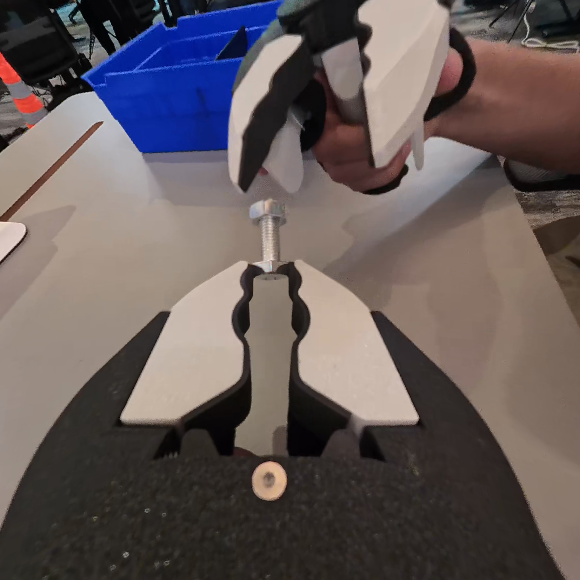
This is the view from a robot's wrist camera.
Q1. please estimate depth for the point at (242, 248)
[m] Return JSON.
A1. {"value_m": 0.269}

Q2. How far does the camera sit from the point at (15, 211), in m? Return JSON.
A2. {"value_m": 0.359}

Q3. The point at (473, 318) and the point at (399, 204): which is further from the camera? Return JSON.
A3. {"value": "point at (399, 204)"}

